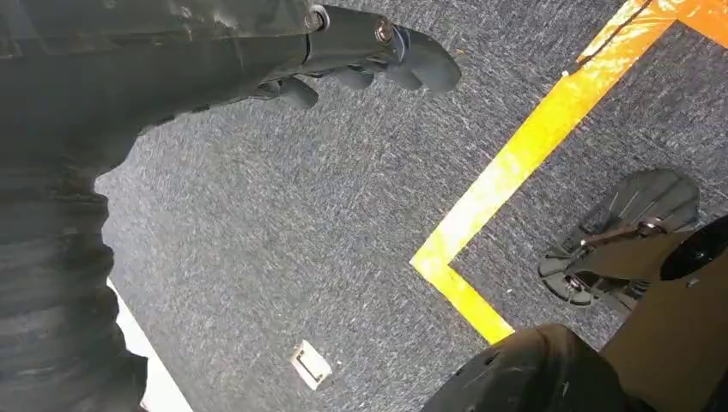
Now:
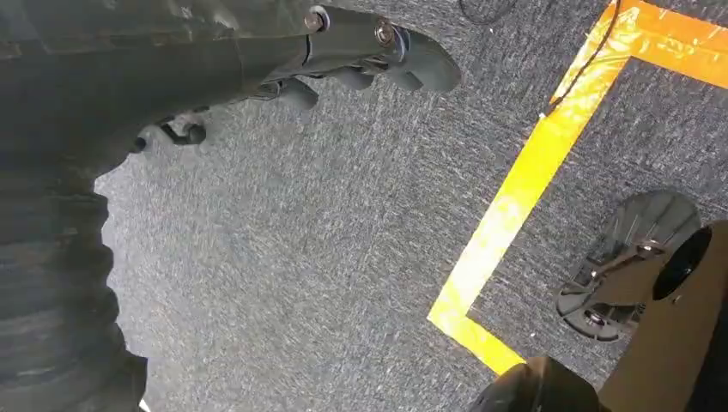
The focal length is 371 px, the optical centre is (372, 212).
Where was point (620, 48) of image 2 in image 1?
[667, 9]
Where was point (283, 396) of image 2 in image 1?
[260, 316]
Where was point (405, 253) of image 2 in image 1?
[398, 197]
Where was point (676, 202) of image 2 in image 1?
[680, 184]
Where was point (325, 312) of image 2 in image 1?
[310, 243]
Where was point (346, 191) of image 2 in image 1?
[346, 126]
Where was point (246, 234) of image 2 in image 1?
[237, 157]
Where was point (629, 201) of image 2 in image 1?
[633, 176]
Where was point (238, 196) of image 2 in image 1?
[231, 115]
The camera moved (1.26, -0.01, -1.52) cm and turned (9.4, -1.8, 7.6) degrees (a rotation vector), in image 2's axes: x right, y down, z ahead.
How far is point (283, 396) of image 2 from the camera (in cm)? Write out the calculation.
In image 1: (260, 316)
Lens distortion: small
Corrected for the turn = (260, 316) rotated by (-9.4, 1.8, -7.6) degrees = (285, 398)
Parallax in x = 285 − 283 = 2 px, too small to triangulate
Estimated depth ≈ 100.3 cm
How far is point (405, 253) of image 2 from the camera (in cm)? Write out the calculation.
In image 1: (398, 197)
Lens distortion: small
Corrected for the turn = (398, 197) rotated by (-9.4, 1.8, -7.6) degrees = (412, 254)
Parallax in x = 412 − 405 = 7 px, too small to triangulate
Estimated depth ≈ 77.0 cm
